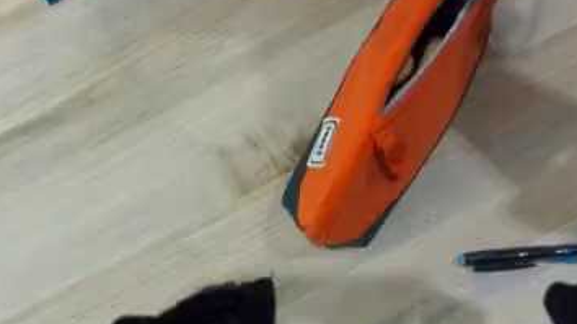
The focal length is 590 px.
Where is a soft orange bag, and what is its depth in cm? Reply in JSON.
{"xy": [390, 113], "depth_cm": 37.2}
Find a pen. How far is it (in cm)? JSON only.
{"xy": [502, 259], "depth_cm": 45.1}
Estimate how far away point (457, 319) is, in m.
0.454
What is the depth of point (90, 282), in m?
0.465
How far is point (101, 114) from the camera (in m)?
0.480
